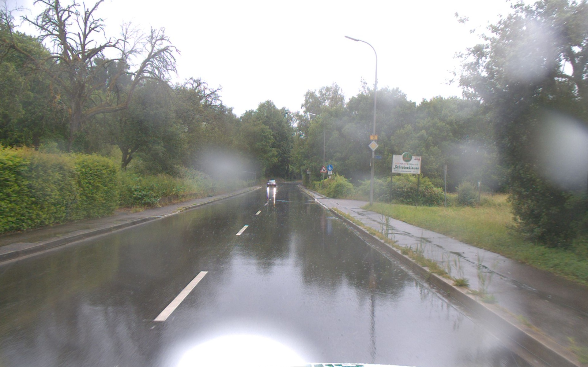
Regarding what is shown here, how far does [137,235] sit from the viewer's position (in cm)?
2531

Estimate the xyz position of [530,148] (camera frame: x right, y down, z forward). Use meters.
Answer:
(4.87, -0.65, 10.39)

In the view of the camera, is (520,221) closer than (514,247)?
No

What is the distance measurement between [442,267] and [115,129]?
28567 mm

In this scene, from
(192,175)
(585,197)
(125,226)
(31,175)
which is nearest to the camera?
(585,197)

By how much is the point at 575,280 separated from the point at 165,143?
28.4 meters

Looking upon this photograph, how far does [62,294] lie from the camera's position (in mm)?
15055

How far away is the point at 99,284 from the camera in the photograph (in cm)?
1824

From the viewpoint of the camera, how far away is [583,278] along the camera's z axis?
7125 millimetres

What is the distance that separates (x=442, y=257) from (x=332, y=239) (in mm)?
40056

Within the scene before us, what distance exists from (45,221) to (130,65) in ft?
58.3

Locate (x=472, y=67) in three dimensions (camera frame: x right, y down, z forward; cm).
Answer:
(348, -217, 992)

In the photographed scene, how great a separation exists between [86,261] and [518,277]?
14304 millimetres

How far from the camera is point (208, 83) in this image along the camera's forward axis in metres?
51.1

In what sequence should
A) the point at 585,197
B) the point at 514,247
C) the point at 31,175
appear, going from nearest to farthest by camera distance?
1. the point at 585,197
2. the point at 514,247
3. the point at 31,175

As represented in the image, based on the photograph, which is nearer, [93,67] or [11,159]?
[11,159]

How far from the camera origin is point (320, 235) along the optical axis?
56111 mm

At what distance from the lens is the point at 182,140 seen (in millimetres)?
34485

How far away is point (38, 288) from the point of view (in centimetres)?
1354

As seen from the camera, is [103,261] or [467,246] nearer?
[467,246]

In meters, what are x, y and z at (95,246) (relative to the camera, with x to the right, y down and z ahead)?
(-7.26, 2.24, 17.63)

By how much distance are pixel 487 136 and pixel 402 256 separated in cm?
360

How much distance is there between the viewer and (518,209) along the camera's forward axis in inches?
449
